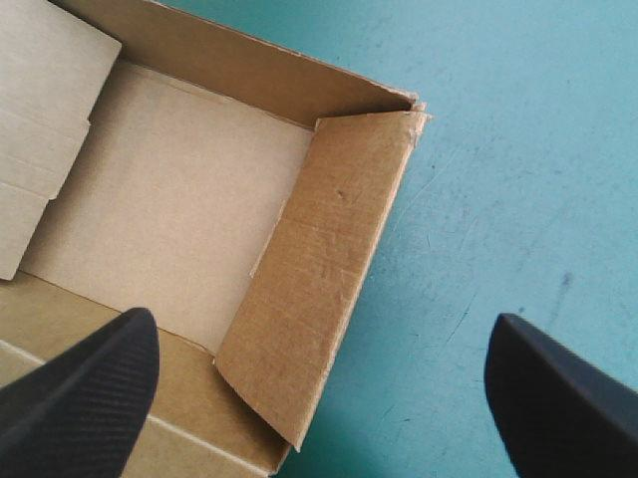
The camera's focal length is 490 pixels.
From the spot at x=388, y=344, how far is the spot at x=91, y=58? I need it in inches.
10.9 inches
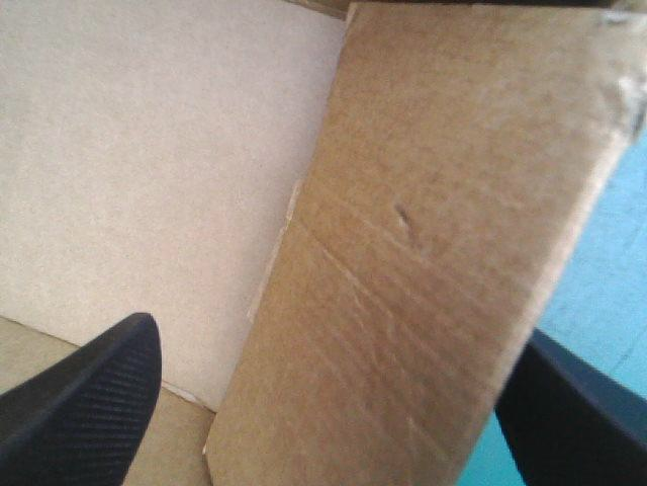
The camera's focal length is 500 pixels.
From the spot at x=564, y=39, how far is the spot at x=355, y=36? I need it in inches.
3.1 inches
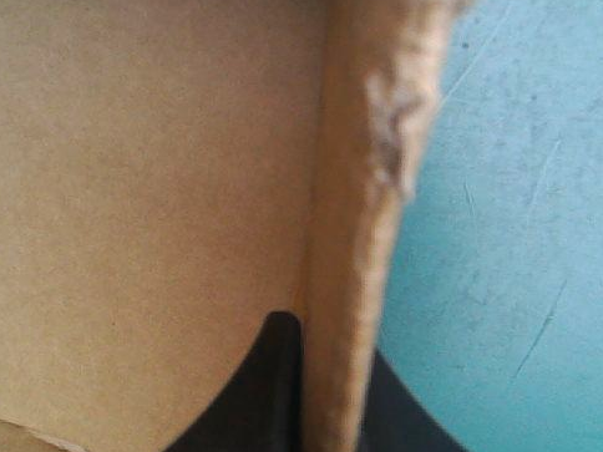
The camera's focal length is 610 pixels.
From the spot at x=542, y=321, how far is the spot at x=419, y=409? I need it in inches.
6.7 inches
